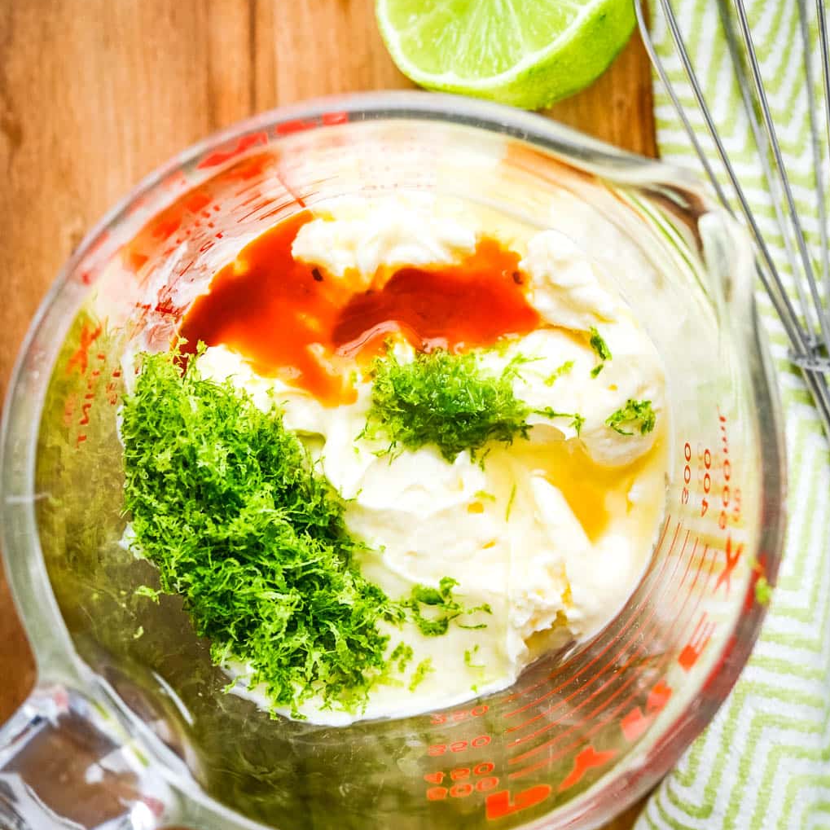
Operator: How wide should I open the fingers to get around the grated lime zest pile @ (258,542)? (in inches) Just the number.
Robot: 1.3
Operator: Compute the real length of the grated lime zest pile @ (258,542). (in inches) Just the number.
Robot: 2.4
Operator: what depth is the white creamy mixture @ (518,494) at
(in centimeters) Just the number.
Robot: 28.3
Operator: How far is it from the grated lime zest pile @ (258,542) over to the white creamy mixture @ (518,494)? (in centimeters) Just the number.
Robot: 4.4
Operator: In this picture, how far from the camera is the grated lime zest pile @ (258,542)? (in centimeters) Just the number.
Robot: 27.0
